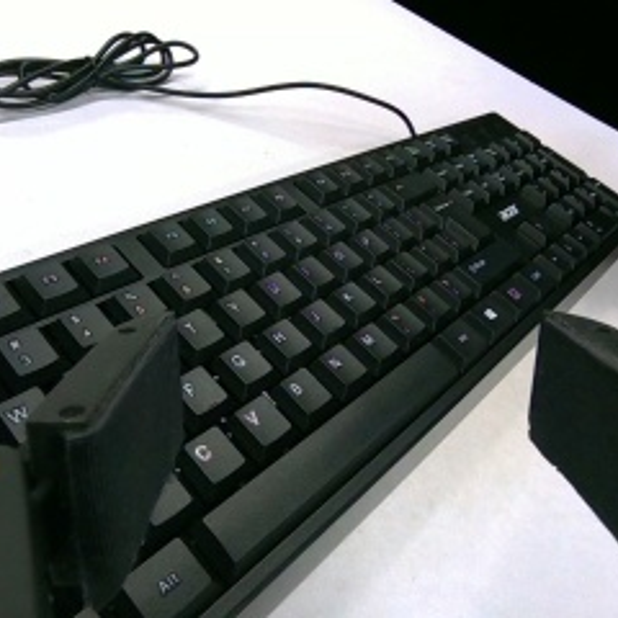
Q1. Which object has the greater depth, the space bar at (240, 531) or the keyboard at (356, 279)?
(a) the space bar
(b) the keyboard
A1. b

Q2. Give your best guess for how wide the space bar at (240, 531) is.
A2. 1.6 cm

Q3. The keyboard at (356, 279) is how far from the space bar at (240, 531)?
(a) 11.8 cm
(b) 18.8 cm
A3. a

